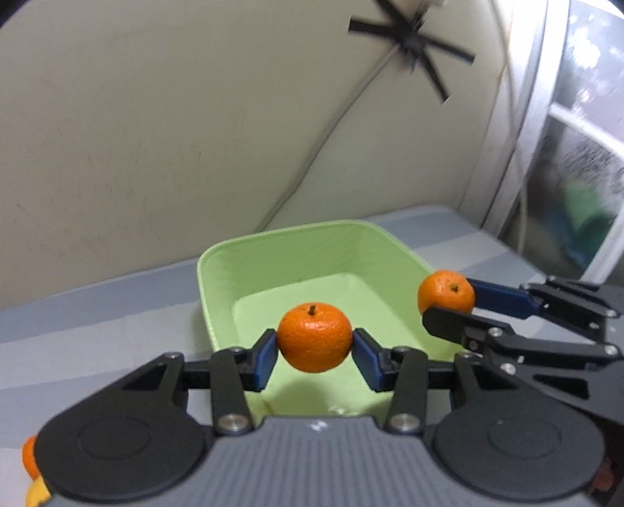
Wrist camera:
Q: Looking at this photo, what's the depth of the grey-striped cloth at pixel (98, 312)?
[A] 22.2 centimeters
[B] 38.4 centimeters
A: A
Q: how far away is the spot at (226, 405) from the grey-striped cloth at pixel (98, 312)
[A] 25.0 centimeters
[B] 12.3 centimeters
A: A
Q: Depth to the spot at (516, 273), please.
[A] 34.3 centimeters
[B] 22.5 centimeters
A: A
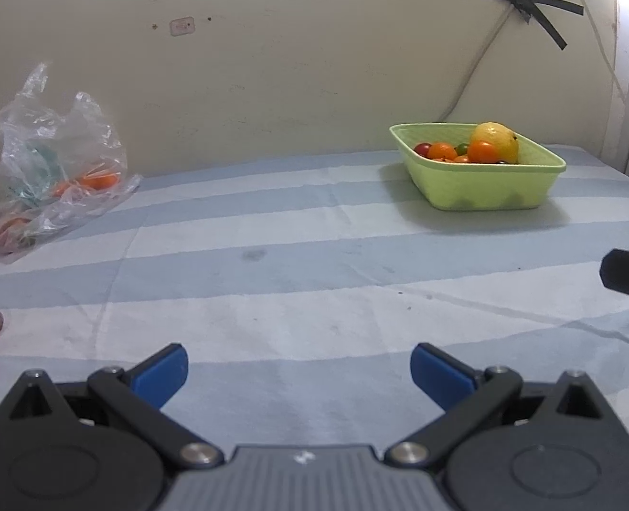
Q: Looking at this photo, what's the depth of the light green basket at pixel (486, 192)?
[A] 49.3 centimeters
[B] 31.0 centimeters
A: B
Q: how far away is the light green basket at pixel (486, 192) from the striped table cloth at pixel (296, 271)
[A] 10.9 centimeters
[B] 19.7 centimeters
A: B
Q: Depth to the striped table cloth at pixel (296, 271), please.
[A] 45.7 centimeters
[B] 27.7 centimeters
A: B
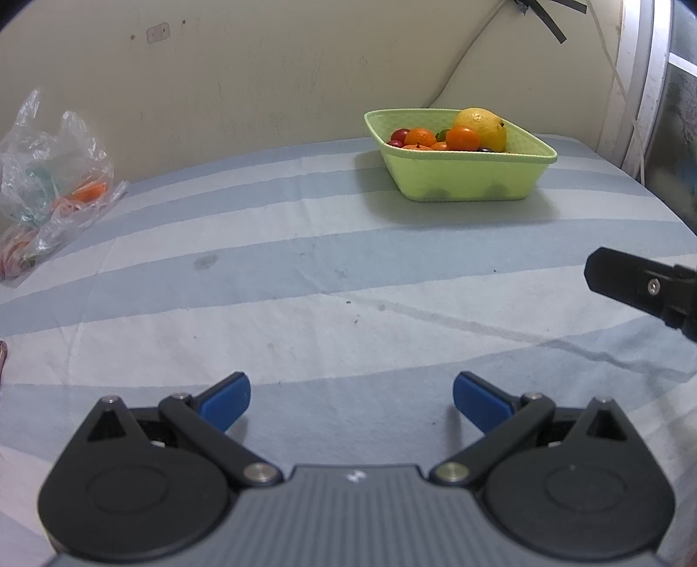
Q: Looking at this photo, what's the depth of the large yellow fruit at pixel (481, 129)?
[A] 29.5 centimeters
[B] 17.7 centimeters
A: A
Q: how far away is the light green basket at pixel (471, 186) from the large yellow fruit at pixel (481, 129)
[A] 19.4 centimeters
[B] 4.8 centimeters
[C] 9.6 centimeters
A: C
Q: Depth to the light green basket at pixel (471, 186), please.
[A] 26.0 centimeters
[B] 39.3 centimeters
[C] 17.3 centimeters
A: A
